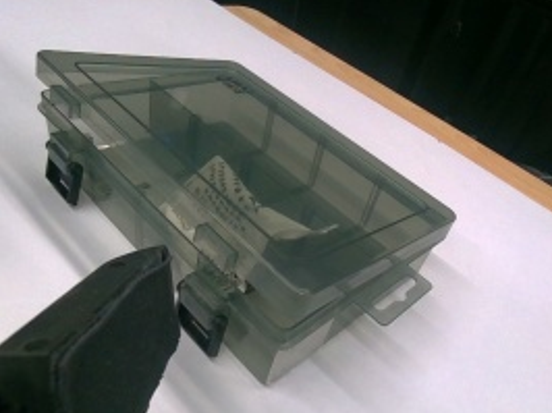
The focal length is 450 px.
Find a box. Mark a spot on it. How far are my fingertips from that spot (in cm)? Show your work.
Where the fingertips would meet: at (373, 260), depth ≈ 11.2 cm
Box: at (299, 231), depth ≈ 19.3 cm
Ahead = object depth - fingertip depth = 19.3 - 11.2 = 8.1 cm
Right of the fingertips ≈ -2.5 cm
Down from the fingertips ≈ -0.8 cm
Distance = sqrt(ahead^2 + right^2 + down^2) = sqrt(8.1^2 + (-2.5)^2 + (-0.8)^2) = 8.5 cm
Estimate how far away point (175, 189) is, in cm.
18.5
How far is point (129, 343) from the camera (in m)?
0.072
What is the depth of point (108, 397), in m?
0.066
